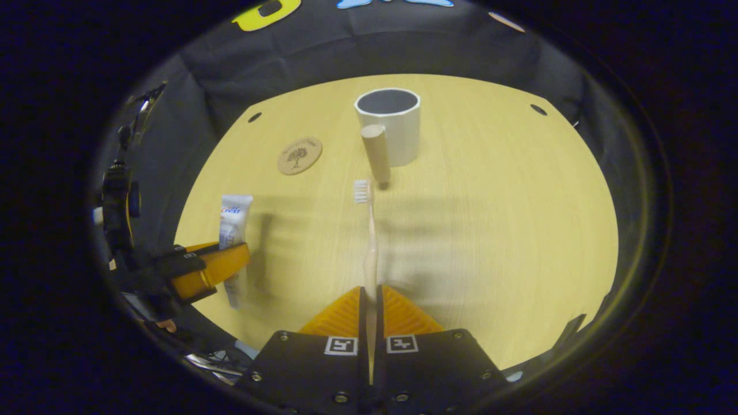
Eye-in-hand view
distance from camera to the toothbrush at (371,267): 5 inches.
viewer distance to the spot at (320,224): 9 inches.
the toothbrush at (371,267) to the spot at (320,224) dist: 5 inches.
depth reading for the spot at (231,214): 6 inches.
